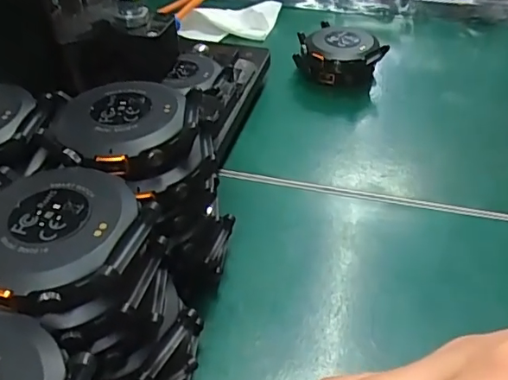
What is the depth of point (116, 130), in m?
0.179
